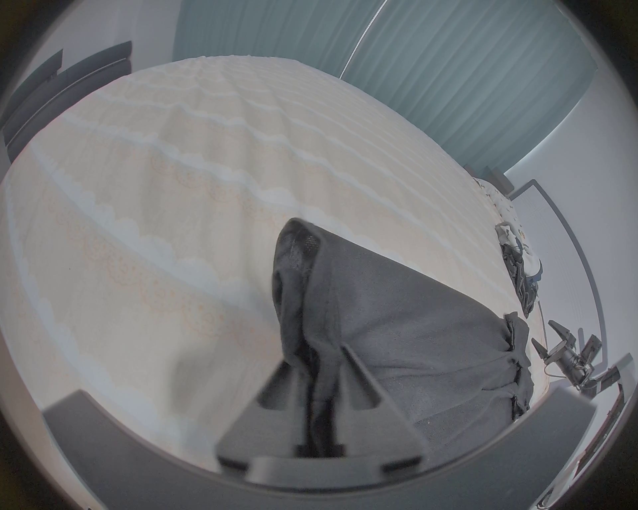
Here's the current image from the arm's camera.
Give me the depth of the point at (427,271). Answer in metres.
0.163 m
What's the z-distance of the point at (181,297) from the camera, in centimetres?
7.1 cm
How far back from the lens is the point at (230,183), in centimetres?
11.3 cm
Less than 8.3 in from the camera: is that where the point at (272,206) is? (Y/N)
Y
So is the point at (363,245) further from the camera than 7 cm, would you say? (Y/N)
Y
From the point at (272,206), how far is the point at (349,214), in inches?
2.6 in
